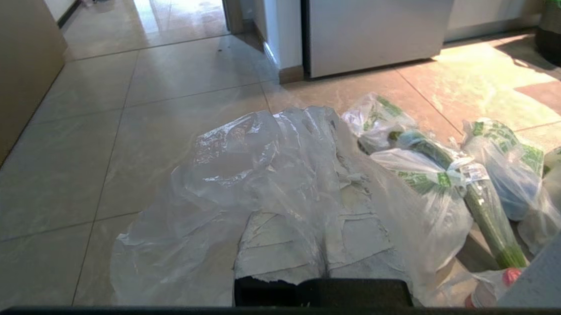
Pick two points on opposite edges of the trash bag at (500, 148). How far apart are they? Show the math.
Actual size ≈ 24.2 cm
Endpoints: (481, 119), (535, 200)
Size in the image = √((535 - 481)² + (200 - 119)²) = 97 px
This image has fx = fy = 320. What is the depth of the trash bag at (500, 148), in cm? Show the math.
Distance = focal length · actual size / size in the image = 320 · 24.2 / 97 = 79.8 cm
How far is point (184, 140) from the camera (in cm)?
119.9
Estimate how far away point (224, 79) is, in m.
1.529
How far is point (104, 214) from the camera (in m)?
0.970
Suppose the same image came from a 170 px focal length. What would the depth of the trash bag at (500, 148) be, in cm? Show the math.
Distance = focal length · actual size / size in the image = 170 · 24.2 / 97 = 42.4 cm
